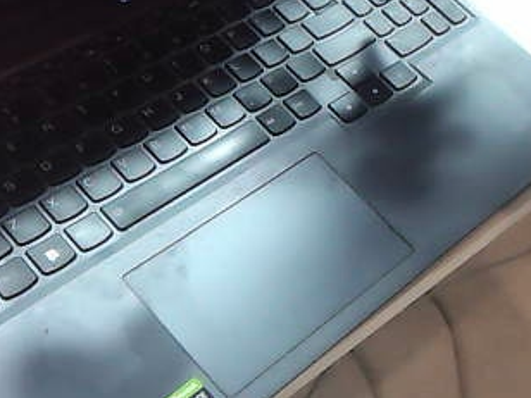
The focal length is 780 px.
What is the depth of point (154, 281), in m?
0.354
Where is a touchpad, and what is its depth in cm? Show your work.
Position in the image: (242, 288)
Endpoints: (226, 213), (318, 327)
Span in pixels = √((318 - 226)² + (327 - 213)²) = 146 px
Real span ≈ 7.3 cm
Distance = focal length × real span / span in pixels = 780 × 7.3 / 146 = 39.0 cm
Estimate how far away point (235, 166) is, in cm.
39.6
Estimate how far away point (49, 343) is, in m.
0.331
